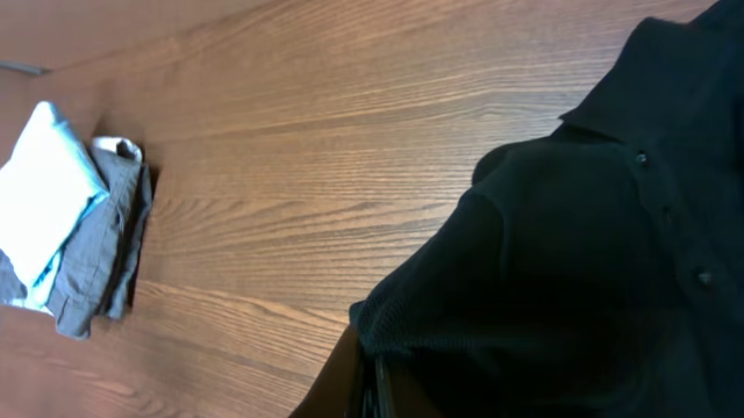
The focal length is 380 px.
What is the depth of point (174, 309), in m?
0.524
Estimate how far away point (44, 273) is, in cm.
56.3
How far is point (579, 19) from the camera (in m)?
0.313
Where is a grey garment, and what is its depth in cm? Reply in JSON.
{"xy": [101, 247], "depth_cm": 51.9}
